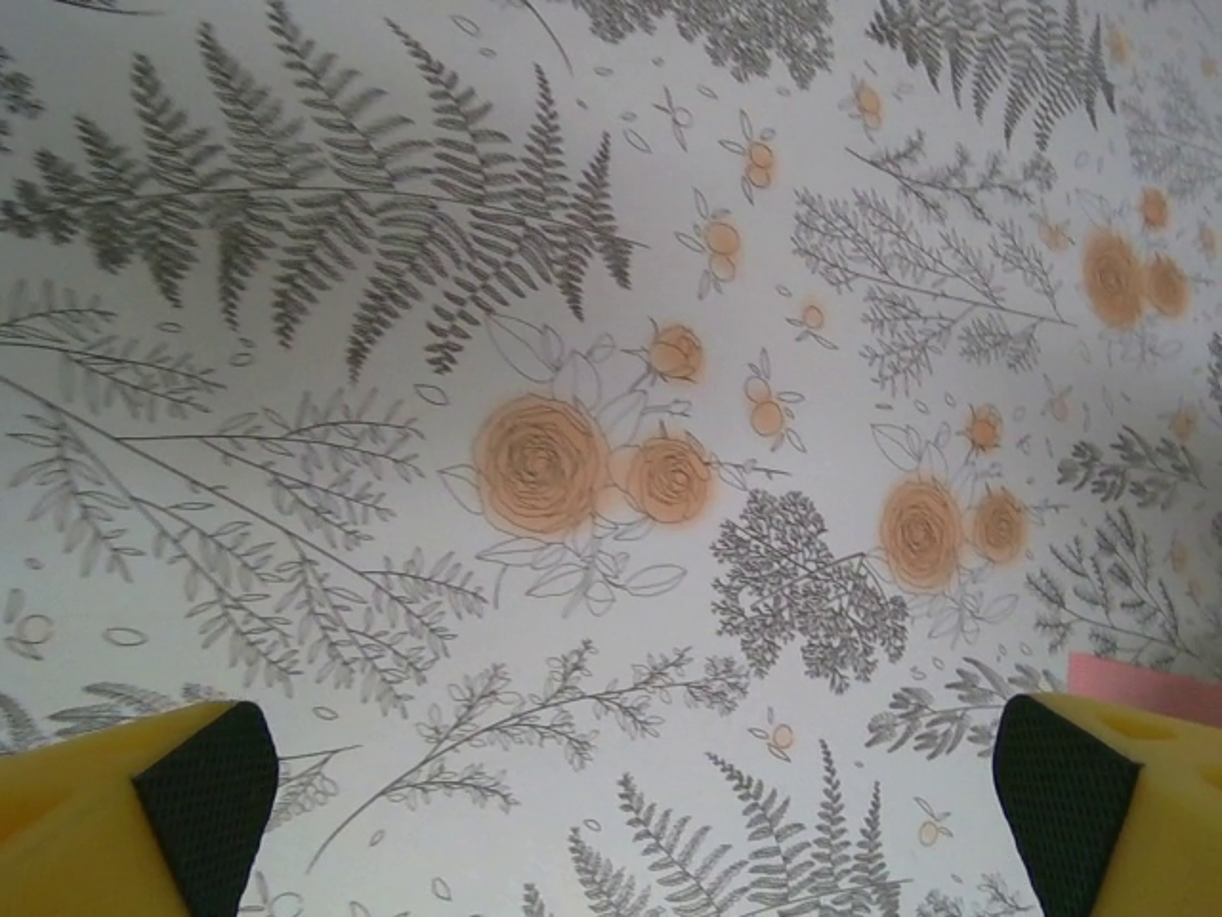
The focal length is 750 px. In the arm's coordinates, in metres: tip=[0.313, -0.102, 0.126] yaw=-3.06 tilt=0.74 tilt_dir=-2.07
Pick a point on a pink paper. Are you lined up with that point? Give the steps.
Pink paper: pixel (1104, 679)
Spot straight below the gripper: (437, 651)
Gap right in the image: about 0.273 m
Gap up in the image: about -0.028 m
Image right, in the arm's axes = (cos(yaw), sin(yaw)) = (cos(-3.06), sin(-3.06)) = (-0.997, -0.082)
Image up, in the arm's axes = (-sin(yaw), cos(yaw)) = (0.082, -0.997)
Move = gap right * image right + gap up * image up = 0.273 * (-0.997, -0.082) + (-0.028) * (0.082, -0.997) = (-0.274, 0.006) m
Target = tip + move = (0.313, -0.102) + (-0.274, 0.006) = (0.039, -0.096) m
Distance to move = sqrt((-0.274)^2 + 0.006^2) = 0.274 m
Lined up (within 0.02 m)? 0.274 >= 0.02, so no
